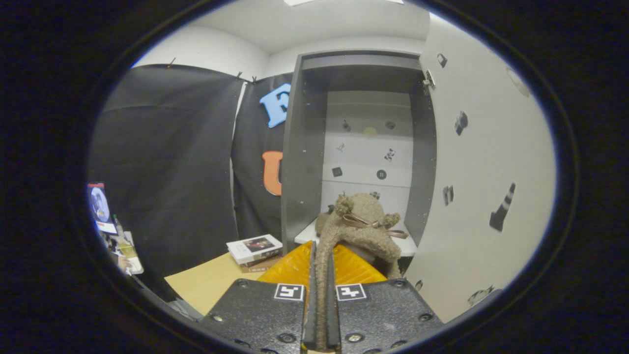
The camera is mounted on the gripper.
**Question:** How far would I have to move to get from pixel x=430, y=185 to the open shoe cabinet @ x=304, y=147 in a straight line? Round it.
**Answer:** Approximately 37 cm.

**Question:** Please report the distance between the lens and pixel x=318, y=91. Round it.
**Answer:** 51 cm.

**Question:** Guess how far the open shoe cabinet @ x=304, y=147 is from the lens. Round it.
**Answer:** That's 47 cm.

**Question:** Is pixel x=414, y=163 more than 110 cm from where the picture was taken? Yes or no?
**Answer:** no

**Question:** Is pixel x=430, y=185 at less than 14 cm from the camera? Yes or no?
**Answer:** no

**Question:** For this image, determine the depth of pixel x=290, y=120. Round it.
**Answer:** That's 37 cm.

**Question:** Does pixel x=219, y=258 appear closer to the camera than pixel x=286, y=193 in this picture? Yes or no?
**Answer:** no

